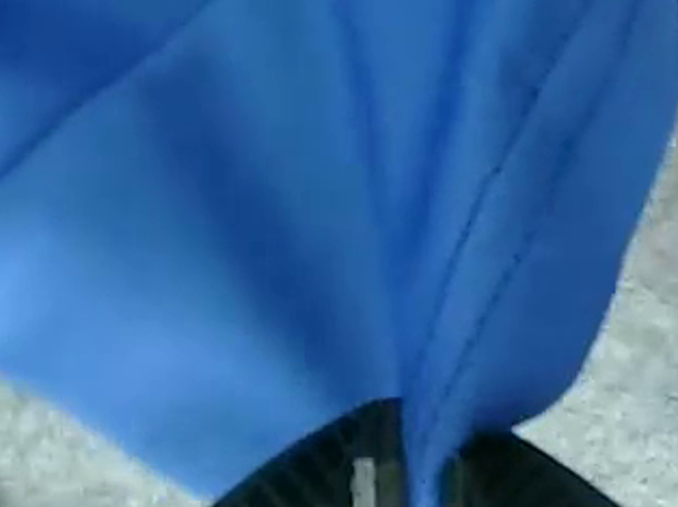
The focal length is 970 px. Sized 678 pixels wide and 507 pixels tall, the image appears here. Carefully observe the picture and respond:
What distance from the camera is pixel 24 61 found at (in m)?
0.166

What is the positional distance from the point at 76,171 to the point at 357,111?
0.158 ft

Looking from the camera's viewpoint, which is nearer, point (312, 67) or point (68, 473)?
point (312, 67)

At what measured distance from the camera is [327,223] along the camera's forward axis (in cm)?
17.1

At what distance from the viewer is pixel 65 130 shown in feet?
0.557

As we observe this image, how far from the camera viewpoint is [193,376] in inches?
7.01

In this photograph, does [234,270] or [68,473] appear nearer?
[234,270]

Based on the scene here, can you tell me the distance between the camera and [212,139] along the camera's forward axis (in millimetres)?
170

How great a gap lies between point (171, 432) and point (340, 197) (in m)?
0.054

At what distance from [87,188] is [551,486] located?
0.097 meters

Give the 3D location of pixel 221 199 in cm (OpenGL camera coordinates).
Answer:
(-2.0, 0.9, -17.1)

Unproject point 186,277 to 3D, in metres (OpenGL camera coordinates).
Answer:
(-0.026, -0.004, -0.173)

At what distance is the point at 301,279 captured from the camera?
0.174 meters

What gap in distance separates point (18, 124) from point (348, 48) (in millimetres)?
56

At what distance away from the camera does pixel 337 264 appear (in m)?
0.172

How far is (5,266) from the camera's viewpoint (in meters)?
0.174

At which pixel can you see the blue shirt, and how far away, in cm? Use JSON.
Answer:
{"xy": [264, 111], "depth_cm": 16.8}
